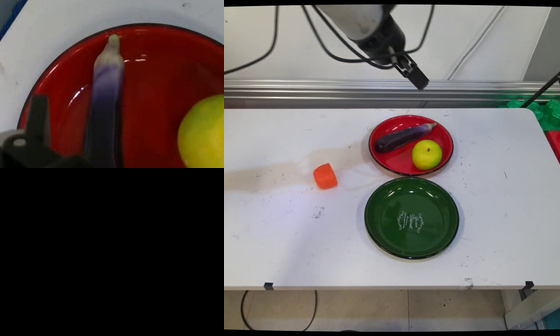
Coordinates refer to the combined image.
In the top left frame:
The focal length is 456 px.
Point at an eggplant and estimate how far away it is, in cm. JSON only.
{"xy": [106, 98], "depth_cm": 43.6}
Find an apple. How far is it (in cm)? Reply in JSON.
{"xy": [216, 141], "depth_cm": 36.8}
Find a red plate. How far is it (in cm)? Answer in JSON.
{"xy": [155, 57], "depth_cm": 46.5}
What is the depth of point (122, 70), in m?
0.445
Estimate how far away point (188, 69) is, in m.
0.454
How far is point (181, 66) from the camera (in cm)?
45.7
